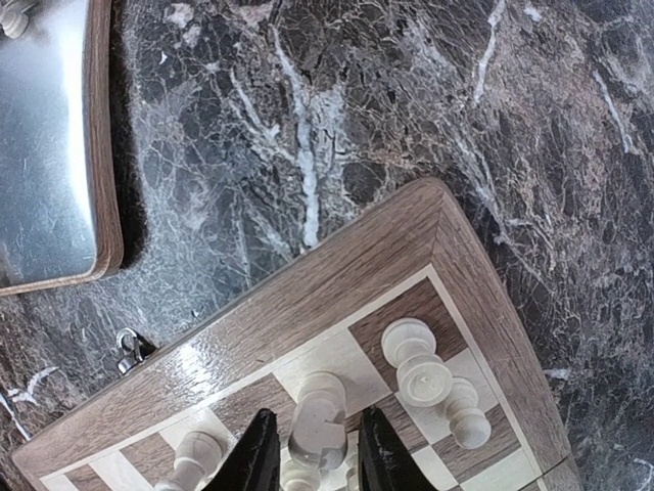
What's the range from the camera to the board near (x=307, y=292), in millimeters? 111 millimeters.
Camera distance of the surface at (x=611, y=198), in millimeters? 124 millimeters.
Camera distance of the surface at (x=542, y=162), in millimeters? 125 millimeters.
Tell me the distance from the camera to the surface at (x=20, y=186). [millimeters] 138 millimeters.
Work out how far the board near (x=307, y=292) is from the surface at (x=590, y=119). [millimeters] 148 millimeters.
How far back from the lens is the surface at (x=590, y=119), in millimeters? 120 millimeters.
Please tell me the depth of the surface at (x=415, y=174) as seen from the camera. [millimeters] 129 millimeters.
